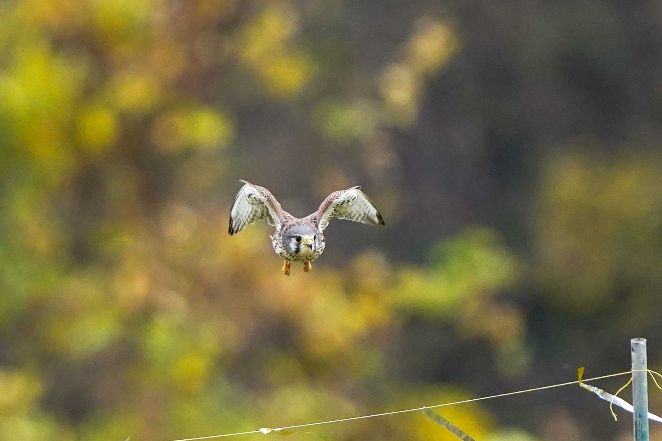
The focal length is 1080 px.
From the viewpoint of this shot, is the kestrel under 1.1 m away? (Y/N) N
